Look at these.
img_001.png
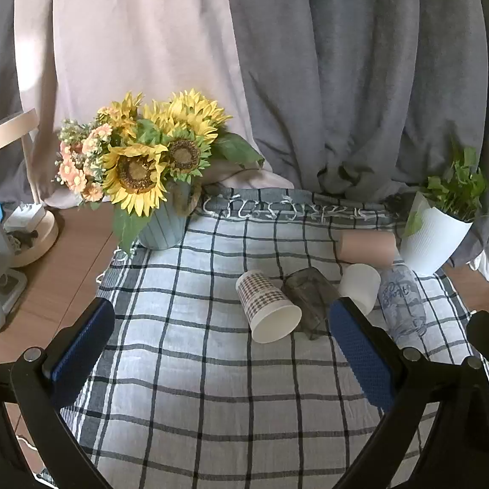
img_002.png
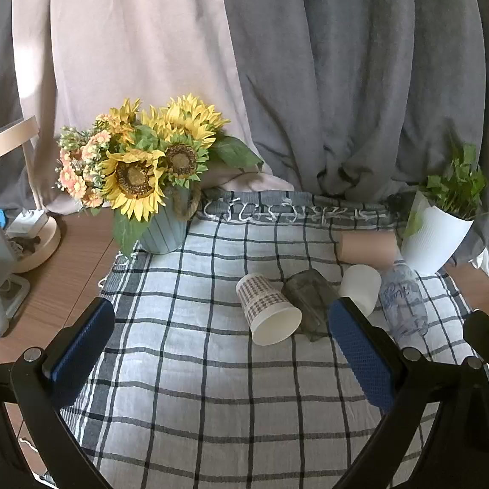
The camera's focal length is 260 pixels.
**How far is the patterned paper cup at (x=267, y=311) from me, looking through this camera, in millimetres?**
307 mm

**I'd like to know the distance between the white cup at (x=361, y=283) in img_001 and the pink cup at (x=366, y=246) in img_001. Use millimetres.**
102 mm

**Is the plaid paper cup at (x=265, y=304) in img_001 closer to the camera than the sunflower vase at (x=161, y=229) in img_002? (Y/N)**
Y

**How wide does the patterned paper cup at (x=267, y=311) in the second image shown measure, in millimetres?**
59 mm

